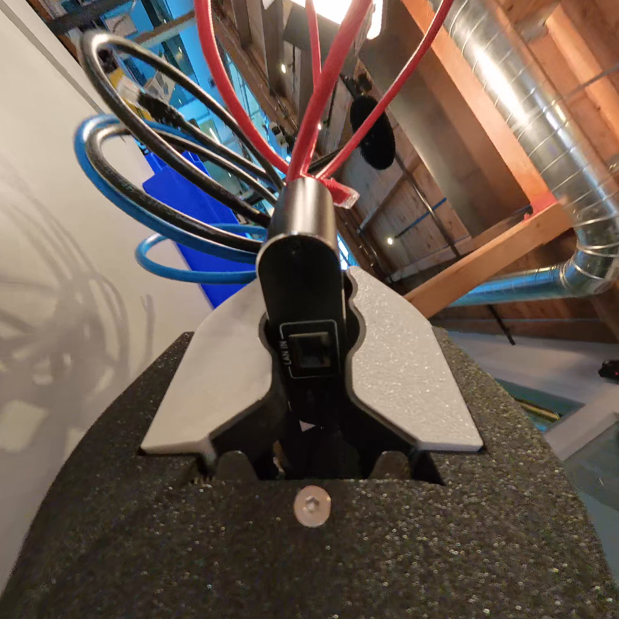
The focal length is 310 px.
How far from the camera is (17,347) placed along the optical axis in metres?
0.121

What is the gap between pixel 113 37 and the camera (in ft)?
0.337

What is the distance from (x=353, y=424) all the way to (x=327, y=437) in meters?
0.122

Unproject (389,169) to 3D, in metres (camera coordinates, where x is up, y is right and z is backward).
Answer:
(2.095, 1.205, -4.459)

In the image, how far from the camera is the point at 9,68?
0.860 feet

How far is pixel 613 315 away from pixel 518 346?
1374mm

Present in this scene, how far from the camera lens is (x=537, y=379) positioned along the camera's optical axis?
270.2 centimetres

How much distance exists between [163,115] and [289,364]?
12.9cm

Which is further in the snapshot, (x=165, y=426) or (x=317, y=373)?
(x=317, y=373)

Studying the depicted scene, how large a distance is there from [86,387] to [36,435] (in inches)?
1.38

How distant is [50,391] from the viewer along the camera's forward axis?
0.124 m

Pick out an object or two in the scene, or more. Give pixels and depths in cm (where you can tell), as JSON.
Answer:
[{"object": "metal duct", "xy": [522, 110], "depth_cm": 161.8}, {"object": "slim black switch", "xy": [297, 268], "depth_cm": 8.1}, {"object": "red plug", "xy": [342, 197]}, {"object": "blue cord", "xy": [81, 142]}]

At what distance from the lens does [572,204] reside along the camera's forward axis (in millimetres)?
1649

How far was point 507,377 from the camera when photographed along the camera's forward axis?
2.953 m

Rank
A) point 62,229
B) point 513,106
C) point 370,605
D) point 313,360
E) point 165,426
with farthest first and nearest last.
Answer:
1. point 513,106
2. point 62,229
3. point 313,360
4. point 165,426
5. point 370,605

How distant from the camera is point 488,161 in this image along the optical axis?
2186 millimetres

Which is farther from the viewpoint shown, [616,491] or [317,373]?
[616,491]

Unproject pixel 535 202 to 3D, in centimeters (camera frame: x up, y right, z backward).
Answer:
(76.4, 160.3, -210.9)
